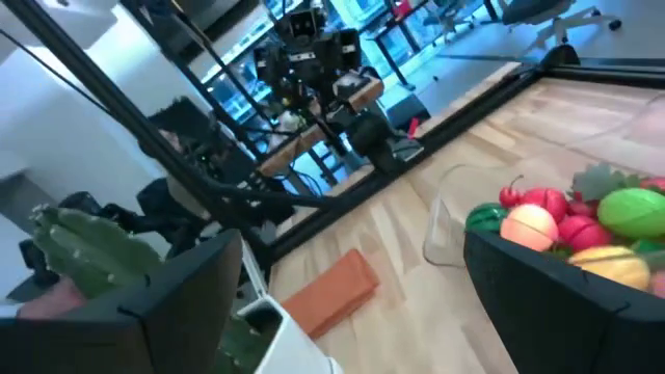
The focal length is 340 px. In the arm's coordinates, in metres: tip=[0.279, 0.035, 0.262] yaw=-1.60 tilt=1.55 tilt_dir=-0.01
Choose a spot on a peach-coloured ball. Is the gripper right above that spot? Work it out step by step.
Peach-coloured ball: at (530, 229)
Where the gripper would land: below the picture
Error right in the picture: about 0.085 m
Error up in the picture: about 0.201 m
Picture right, in the arm's axes = (cos(yaw), sin(yaw)) = (cos(-1.60), sin(-1.60)) = (-0.029, -1.000)
Picture up, in the arm's axes = (-sin(yaw), cos(yaw)) = (1.000, -0.029)
Move = error right * picture right + error up * picture up = 0.085 * (-0.029, -1.000) + 0.201 * (1.000, -0.029) = (0.199, -0.091) m
Goal = tip + move = (0.279, 0.035) + (0.199, -0.091) = (0.478, -0.056) m
Distance to move = sqrt(0.199^2 + (-0.091)^2) = 0.219 m
Lined up (within 0.02 m)? 0.219 >= 0.02, so no
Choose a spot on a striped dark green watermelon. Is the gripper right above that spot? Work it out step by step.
Striped dark green watermelon: at (485, 217)
Where the gripper would land: below the picture
Error right in the picture: about 0.061 m
Error up in the picture: about 0.264 m
Picture right, in the arm's axes = (cos(yaw), sin(yaw)) = (cos(-1.60), sin(-1.60)) = (-0.029, -1.000)
Picture up, in the arm's axes = (-sin(yaw), cos(yaw)) = (1.000, -0.029)
Move = error right * picture right + error up * picture up = 0.061 * (-0.029, -1.000) + 0.264 * (1.000, -0.029) = (0.262, -0.069) m
Goal = tip + move = (0.279, 0.035) + (0.262, -0.069) = (0.541, -0.034) m
Distance to move = sqrt(0.262^2 + (-0.069)^2) = 0.271 m
Lined up (within 0.02 m)? 0.271 >= 0.02, so no
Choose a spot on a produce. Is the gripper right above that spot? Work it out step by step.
Produce: at (631, 209)
Where the gripper would land: below the picture
Error right in the picture: about 0.165 m
Error up in the picture: about 0.182 m
Picture right, in the arm's axes = (cos(yaw), sin(yaw)) = (cos(-1.60), sin(-1.60)) = (-0.029, -1.000)
Picture up, in the arm's axes = (-sin(yaw), cos(yaw)) = (1.000, -0.029)
Move = error right * picture right + error up * picture up = 0.165 * (-0.029, -1.000) + 0.182 * (1.000, -0.029) = (0.177, -0.170) m
Goal = tip + move = (0.279, 0.035) + (0.177, -0.170) = (0.456, -0.135) m
Distance to move = sqrt(0.177^2 + (-0.170)^2) = 0.245 m
Lined up (within 0.02 m)? 0.245 >= 0.02, so no
